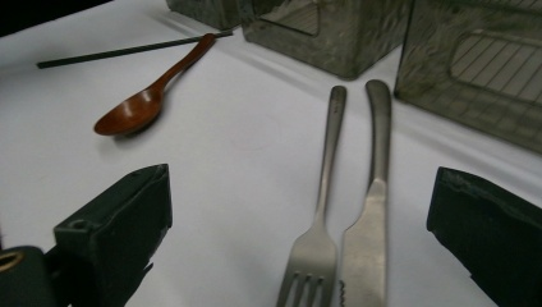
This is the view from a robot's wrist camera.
Between the point at (173,250) and the point at (205,64), what's the distance? Use centimeters. Return JSON.
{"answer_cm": 20.1}
Estimate the distance from the camera to the point at (538,157). Use centimeters. Return JSON.
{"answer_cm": 16.0}
Report the depth value at the point at (449,100). Use centimeters. Return JSON.
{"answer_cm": 18.2}
Say the depth of the point at (205,64). Use centimeters. Return JSON.
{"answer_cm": 29.0}
I need to know which of the point at (332,113) and the point at (316,186) is farther from the camera. Return JSON.
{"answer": "point at (332,113)"}
